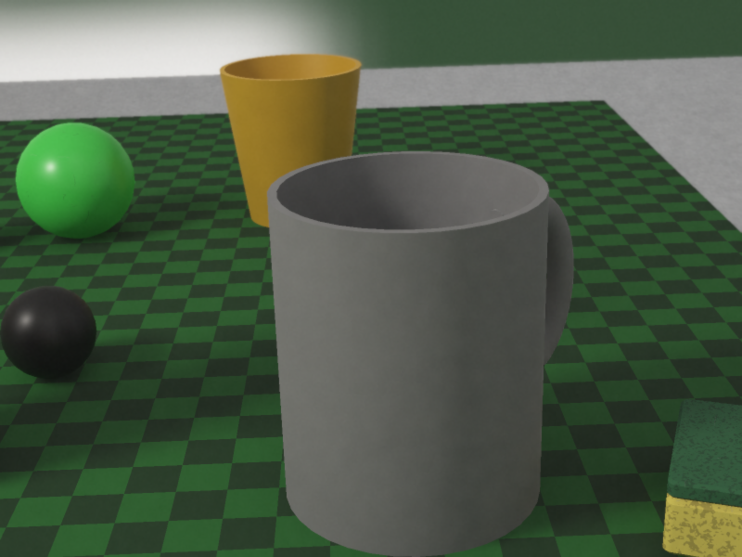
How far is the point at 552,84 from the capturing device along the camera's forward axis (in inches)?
174.48

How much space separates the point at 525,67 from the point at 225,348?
442.1 centimetres

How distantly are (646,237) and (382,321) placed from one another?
13.47 inches

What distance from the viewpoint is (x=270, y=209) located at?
0.349m

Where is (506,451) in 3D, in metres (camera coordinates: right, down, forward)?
(0.043, 0.055, 0.355)

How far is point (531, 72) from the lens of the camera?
465.3 centimetres

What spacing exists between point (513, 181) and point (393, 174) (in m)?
0.045

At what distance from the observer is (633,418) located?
0.437 meters

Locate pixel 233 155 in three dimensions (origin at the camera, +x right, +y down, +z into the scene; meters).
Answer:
(-0.101, -0.090, 0.825)

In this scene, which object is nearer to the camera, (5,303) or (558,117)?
(5,303)

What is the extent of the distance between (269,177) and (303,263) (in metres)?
0.322

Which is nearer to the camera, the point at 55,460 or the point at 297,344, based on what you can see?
the point at 297,344

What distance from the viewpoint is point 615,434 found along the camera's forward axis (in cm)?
42.5

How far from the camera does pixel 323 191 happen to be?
391 mm

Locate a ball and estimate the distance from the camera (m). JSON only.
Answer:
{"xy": [48, 331], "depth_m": 0.462}

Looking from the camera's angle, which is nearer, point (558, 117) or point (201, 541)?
point (201, 541)

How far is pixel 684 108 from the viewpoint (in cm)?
397.9

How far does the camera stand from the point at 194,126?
0.914 m
